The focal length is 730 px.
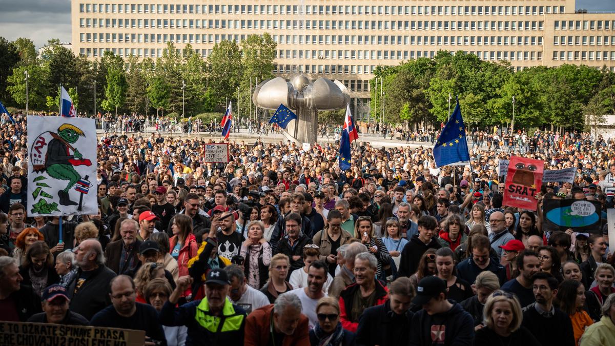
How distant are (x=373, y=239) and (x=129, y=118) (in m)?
68.5

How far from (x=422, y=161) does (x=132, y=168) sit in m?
10.4

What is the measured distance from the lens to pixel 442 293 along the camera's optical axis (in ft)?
19.1

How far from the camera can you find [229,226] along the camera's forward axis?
901 cm

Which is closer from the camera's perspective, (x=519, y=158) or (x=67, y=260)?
(x=67, y=260)

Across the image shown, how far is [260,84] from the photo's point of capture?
147 ft

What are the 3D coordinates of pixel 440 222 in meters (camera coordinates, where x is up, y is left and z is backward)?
(-0.76, -2.06, -11.27)

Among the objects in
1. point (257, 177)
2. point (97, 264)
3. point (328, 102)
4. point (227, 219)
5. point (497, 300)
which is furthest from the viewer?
point (328, 102)

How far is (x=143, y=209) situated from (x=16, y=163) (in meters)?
12.4

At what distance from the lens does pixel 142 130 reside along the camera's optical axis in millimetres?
68250

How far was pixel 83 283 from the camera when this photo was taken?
693 cm

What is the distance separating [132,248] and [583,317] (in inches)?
193

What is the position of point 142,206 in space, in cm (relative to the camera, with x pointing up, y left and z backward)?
(-48, 239, -1057)

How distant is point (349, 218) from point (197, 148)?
22431 mm

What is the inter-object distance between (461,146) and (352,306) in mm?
10398

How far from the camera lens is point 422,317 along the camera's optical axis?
5.88 m

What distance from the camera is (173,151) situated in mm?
32062

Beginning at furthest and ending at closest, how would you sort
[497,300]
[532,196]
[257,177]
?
1. [257,177]
2. [532,196]
3. [497,300]

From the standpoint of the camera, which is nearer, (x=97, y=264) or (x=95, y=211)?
(x=97, y=264)

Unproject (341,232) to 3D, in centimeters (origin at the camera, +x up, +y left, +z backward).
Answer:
(-77, -44, -933)

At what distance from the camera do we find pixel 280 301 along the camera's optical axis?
570 cm

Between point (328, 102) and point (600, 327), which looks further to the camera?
point (328, 102)

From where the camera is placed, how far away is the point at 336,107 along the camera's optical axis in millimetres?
43500
